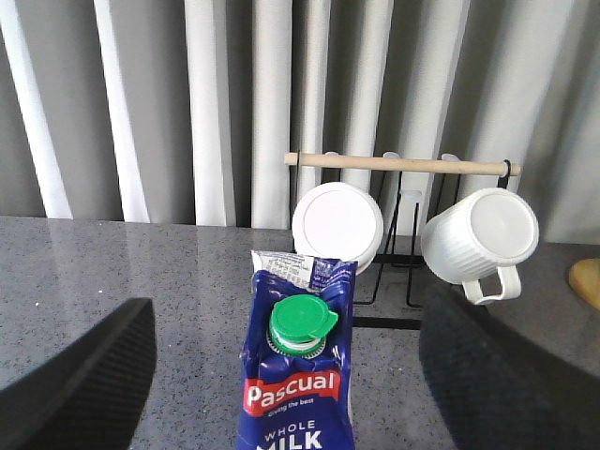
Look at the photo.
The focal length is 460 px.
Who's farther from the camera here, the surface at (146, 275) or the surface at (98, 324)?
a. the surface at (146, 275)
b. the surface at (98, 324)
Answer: a
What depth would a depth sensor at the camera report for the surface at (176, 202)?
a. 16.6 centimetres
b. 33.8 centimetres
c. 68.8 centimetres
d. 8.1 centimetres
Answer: c
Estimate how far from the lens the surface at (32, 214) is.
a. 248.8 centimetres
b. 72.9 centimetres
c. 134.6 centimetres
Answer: b
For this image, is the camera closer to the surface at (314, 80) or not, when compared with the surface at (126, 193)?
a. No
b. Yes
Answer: b
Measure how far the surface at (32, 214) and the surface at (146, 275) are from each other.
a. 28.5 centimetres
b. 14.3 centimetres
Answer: a
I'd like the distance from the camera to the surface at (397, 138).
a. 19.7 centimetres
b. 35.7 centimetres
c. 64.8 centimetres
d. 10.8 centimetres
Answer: c
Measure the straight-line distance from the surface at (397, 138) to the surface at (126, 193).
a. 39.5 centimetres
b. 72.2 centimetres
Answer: a
